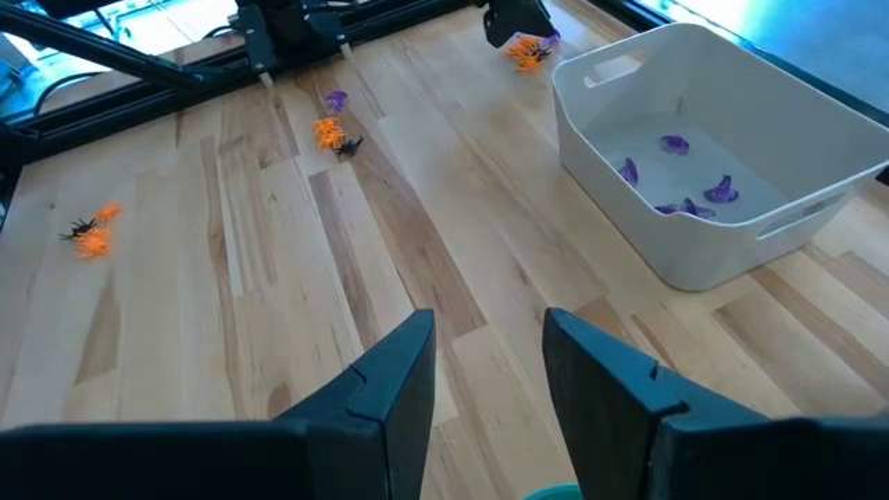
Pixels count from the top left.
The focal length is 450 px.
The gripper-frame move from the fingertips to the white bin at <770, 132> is 23 cm to the right, 2 cm up and 25 cm forward.
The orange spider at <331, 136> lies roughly 41 cm from the fingertips.
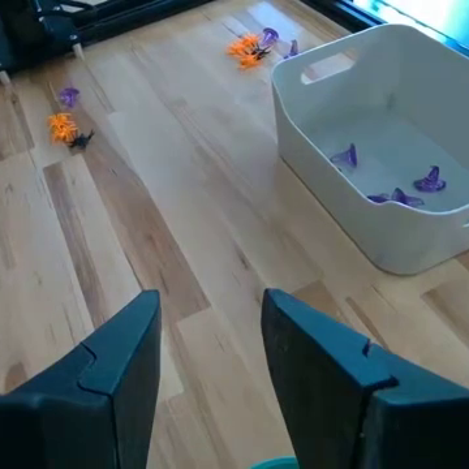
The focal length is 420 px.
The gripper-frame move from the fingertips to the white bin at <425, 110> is 21 cm to the right, 3 cm up and 30 cm forward.
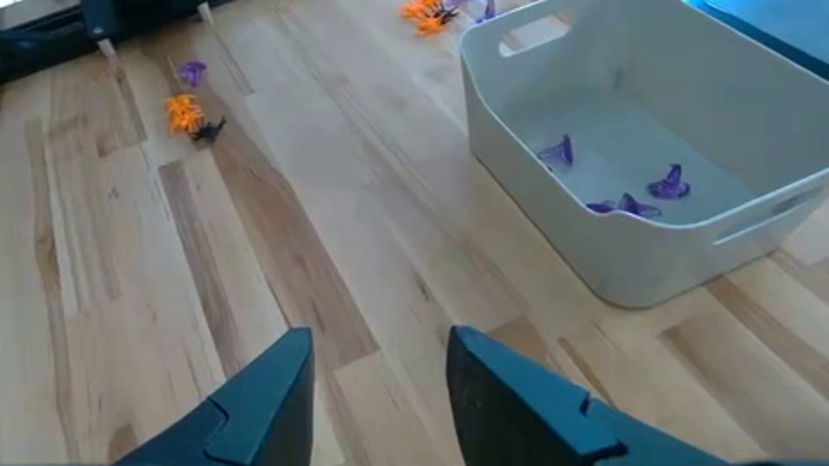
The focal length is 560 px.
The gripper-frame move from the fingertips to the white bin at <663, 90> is 21 cm to the right, 3 cm up and 30 cm forward.
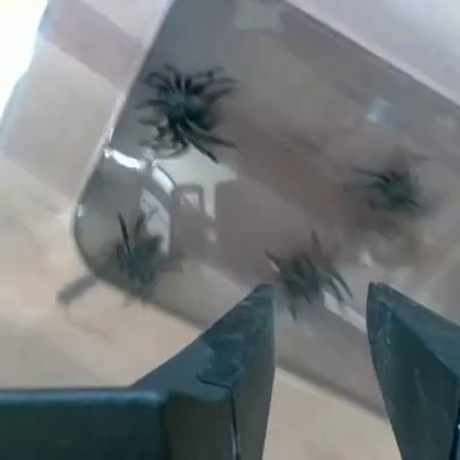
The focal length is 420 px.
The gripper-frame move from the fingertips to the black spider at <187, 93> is 5 cm to the left, 5 cm up and 6 cm forward.
